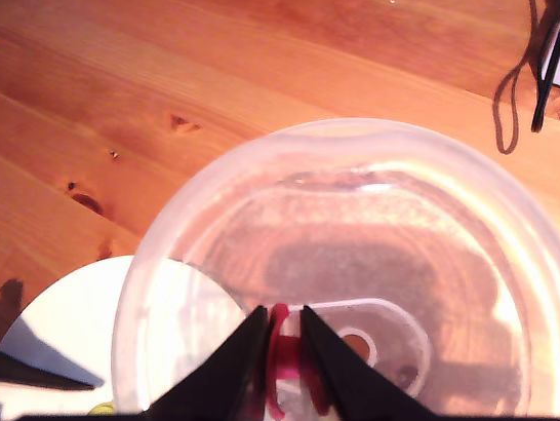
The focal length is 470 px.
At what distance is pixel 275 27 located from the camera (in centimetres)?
36.4

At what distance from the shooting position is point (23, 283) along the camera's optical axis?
341 mm

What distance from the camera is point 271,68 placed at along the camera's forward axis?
35.3cm

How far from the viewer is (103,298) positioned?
311 mm

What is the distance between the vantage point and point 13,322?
31.7 centimetres

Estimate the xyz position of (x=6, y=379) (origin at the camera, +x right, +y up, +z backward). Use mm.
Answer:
(-152, -94, -258)

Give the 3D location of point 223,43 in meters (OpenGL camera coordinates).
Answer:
(-0.045, 0.132, -0.372)

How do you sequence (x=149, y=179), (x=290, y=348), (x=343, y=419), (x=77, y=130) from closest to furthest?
(x=343, y=419)
(x=290, y=348)
(x=149, y=179)
(x=77, y=130)

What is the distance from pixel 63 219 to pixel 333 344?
30.6cm

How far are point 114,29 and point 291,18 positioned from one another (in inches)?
6.26

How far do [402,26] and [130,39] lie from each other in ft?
0.729

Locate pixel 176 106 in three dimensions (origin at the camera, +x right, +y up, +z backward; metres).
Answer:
(-0.080, 0.081, -0.363)

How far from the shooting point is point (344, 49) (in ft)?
1.120

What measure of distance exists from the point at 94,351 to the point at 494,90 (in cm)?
30.8

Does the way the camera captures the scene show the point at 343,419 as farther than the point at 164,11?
No

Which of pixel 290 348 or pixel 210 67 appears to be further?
pixel 210 67

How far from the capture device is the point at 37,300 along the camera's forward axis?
0.315 metres

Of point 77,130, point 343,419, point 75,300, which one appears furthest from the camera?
point 77,130

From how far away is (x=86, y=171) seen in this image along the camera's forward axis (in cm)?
36.3

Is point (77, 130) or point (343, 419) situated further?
point (77, 130)

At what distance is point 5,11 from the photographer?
45.4 cm

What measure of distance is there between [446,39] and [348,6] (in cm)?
7.8

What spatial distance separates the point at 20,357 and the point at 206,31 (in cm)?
27.8
